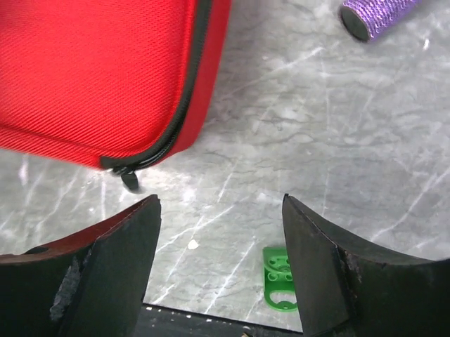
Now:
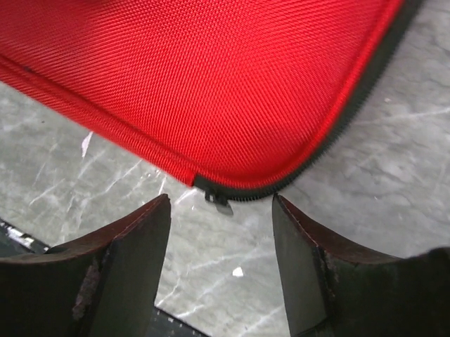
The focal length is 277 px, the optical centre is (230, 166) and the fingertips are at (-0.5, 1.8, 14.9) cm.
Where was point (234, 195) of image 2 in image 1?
[135, 161]
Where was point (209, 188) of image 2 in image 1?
[114, 165]
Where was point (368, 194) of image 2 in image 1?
[276, 140]
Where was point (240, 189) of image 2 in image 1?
[136, 155]
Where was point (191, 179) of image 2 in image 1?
[98, 162]
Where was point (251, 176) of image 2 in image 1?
[142, 142]
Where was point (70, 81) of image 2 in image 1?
out of view
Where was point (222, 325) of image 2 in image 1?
[195, 297]
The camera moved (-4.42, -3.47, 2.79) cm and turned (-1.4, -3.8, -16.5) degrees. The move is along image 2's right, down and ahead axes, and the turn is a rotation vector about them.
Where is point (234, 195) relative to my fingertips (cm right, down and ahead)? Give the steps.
Match in image 1: (135, 161)
Lens distortion: small
With the camera's turn undone = (135, 161) rotated by (1.4, 3.8, 16.5) degrees = (161, 131)
Parallax in x = 161 - 234 = -73 px
Pixels from centre = 161 - 230 = -69 px
Depth = (focal length * move right - pixels from centre * move ahead) / parallax = (277 * (-4.42) - (-69) * 2.79) / (-73) = (-1224.34 - (-192.51)) / (-73) = -1031.83 / (-73) = 14.1 cm
Right of the camera = (x - centre x) * depth / focal length = (234 - 230) * 14.1 / 277 = 0.2 cm
Down from the camera = (y - centre y) * depth / focal length = (195 - 166) * 14.1 / 277 = 1.5 cm
From the fingertips = (right, down, depth) - fingertips = (0.2, 1.5, 14.1) - (-0.5, 1.8, 14.9) = (0.7, -0.3, -0.8) cm
Between the fingers? yes
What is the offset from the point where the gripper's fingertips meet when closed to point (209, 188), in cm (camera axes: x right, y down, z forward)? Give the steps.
Match in image 1: (114, 165)
Lens distortion: small
With the camera's turn undone = (114, 165) rotated by (1.4, 3.8, 16.5) degrees = (140, 129)
Parallax in x = 140 - 209 = -69 px
Pixels from centre = 140 - 230 = -90 px
Depth = (focal length * move right - pixels from centre * move ahead) / parallax = (277 * (-4.42) - (-90) * 2.79) / (-69) = (-1224.34 - (-251.1)) / (-69) = -973.24 / (-69) = 14.1 cm
Right of the camera = (x - centre x) * depth / focal length = (209 - 230) * 14.1 / 277 = -1.1 cm
Down from the camera = (y - centre y) * depth / focal length = (188 - 166) * 14.1 / 277 = 1.1 cm
From the fingertips = (right, down, depth) - fingertips = (-1.1, 1.1, 14.1) - (-0.5, 1.8, 14.9) = (-0.6, -0.7, -0.8) cm
Between the fingers? maybe
